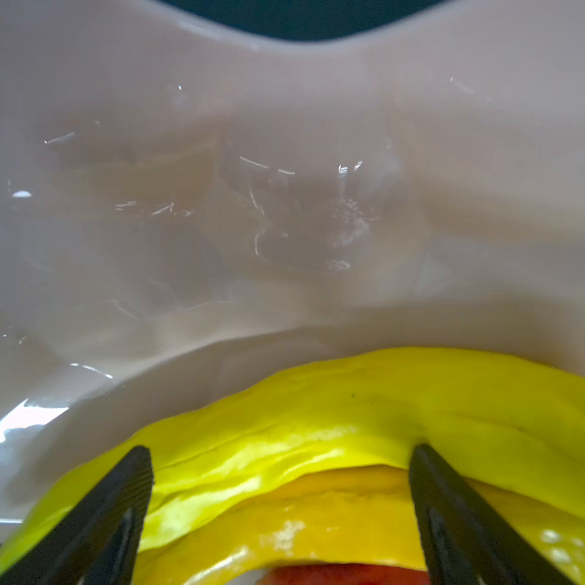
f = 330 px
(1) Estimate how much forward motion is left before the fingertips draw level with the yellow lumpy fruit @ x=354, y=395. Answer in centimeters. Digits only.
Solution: 1.7
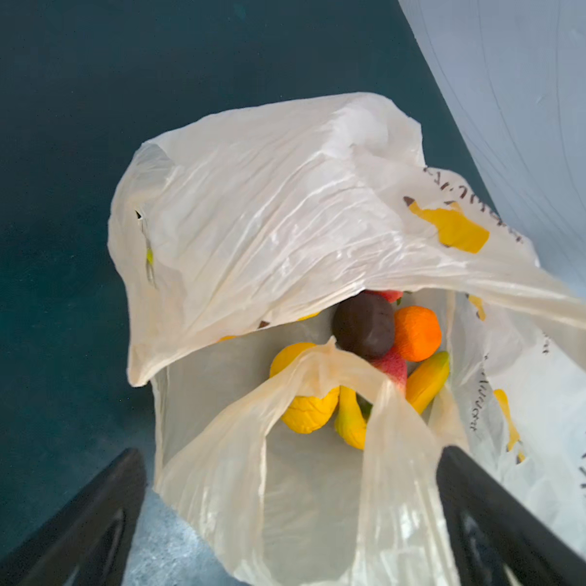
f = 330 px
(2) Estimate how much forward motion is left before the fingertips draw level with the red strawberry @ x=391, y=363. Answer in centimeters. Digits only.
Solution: 19.4
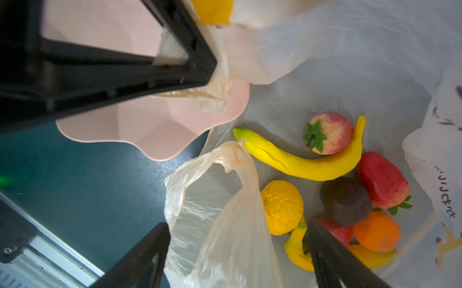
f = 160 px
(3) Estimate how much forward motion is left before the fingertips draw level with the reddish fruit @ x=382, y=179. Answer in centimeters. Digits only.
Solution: 11.8
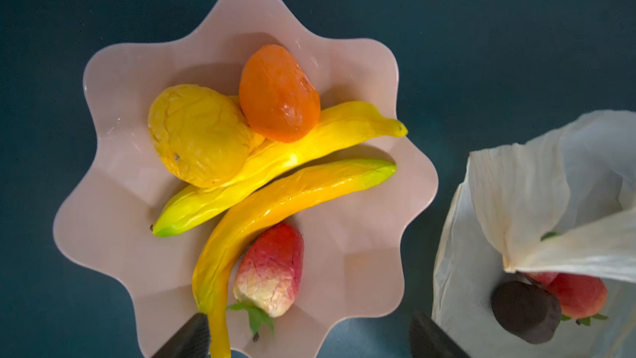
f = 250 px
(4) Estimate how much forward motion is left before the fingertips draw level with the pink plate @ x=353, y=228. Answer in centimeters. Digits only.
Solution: 12.9
